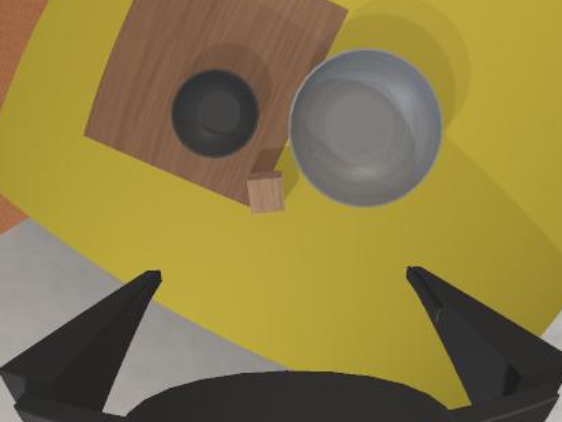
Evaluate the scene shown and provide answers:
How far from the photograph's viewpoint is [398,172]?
446 millimetres

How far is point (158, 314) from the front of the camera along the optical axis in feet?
2.579

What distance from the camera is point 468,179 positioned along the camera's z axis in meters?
0.476

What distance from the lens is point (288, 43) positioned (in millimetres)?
413

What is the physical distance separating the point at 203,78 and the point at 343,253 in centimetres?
31.4

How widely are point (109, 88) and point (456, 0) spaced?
0.511 meters

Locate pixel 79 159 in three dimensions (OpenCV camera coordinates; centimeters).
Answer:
(-30.1, -7.5, 45.4)

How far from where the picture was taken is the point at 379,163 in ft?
1.502

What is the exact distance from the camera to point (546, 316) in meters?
0.576

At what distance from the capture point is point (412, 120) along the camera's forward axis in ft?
1.415

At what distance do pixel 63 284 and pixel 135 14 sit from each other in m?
0.580

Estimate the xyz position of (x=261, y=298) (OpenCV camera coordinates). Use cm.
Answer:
(-3.1, 13.6, 52.9)

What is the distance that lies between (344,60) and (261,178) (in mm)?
179

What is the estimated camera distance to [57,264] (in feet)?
2.276
